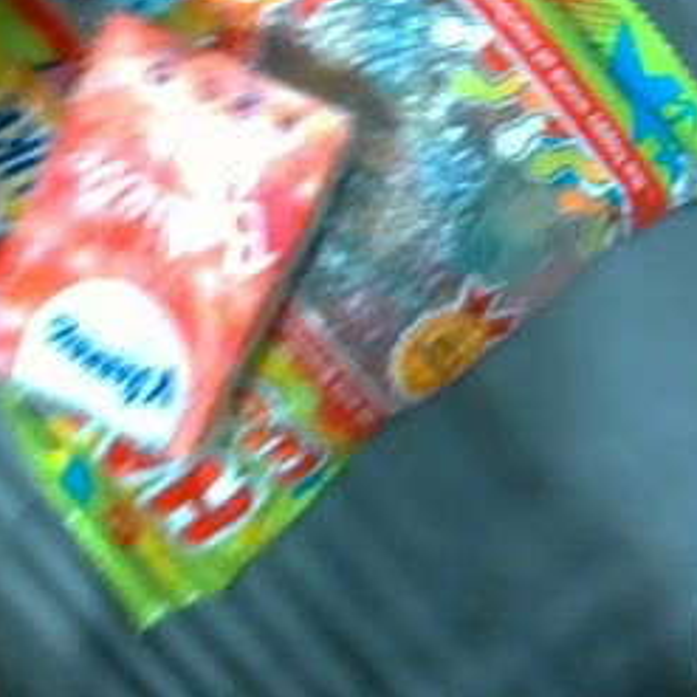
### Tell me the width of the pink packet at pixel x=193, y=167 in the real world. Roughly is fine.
Close to 5 cm.

